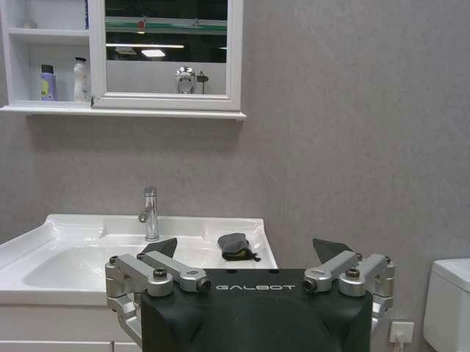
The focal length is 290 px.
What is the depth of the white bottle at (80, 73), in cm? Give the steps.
Physical span ≈ 14.1 cm
Edge pixels: (80, 57), (82, 100)
Apparent span = sqrt((82 - 80)^2 + (100 - 57)^2) = 43 px
Depth = focal length * physical span / apparent span = 290 * 14.1 / 43 = 95.1 cm
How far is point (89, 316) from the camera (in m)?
0.643
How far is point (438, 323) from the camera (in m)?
1.051
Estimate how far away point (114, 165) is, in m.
1.049
